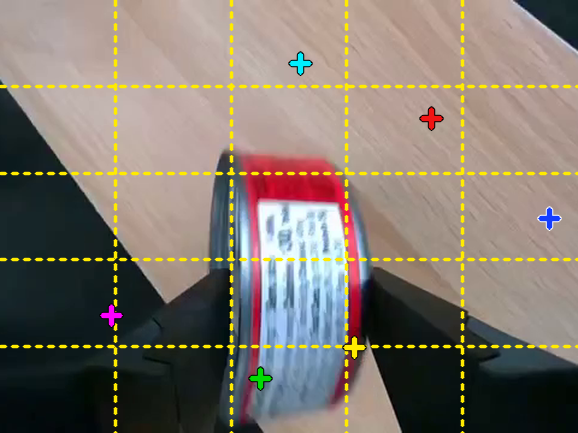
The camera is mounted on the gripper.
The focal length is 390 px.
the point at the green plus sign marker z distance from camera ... 93 mm
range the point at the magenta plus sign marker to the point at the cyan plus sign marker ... 215 mm
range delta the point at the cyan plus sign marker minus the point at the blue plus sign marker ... 27 mm
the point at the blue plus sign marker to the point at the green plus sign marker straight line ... 127 mm
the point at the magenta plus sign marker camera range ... 272 mm
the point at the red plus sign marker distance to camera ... 165 mm
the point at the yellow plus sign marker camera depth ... 98 mm
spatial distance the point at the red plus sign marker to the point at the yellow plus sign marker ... 108 mm
